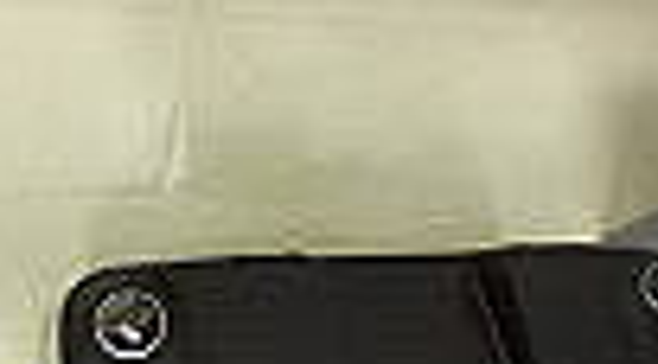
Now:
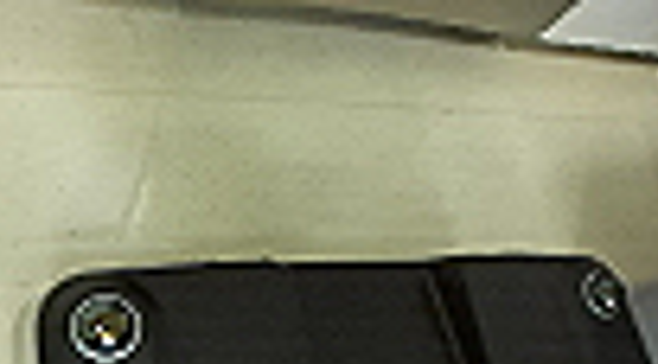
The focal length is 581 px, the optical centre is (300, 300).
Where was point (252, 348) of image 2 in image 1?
[281, 344]
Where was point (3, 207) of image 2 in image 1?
[37, 201]
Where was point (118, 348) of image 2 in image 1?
[143, 342]
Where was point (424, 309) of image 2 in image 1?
[466, 304]
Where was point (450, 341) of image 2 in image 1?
[493, 338]
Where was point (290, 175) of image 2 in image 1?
[326, 166]
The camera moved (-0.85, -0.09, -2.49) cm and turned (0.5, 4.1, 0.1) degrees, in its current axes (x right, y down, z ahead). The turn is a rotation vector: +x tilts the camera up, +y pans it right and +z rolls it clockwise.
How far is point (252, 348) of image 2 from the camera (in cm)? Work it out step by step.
Match in image 1: (281, 344)
Lens distortion: small
Corrected for the turn = (281, 344) rotated by (-0.5, -4.1, -0.1) degrees = (239, 349)
Parallax in x = 239 - 252 = -13 px
Pixels from centre = 239 - 300 = -61 px
Depth = (focal length * move right - pixels from centre * move ahead) / parallax = (581 * (-0.85) - (-61) * (-2.49)) / (-13) = (-493.85 - 151.89) / (-13) = -645.74 / (-13) = 49.7 cm
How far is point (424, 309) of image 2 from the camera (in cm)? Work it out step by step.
Match in image 1: (466, 304)
Lens distortion: small
Corrected for the turn = (466, 304) rotated by (-0.5, -4.1, -0.1) degrees = (422, 309)
Parallax in x = 422 - 424 = -2 px, too small to triangulate
Estimated depth: about 62.8 cm
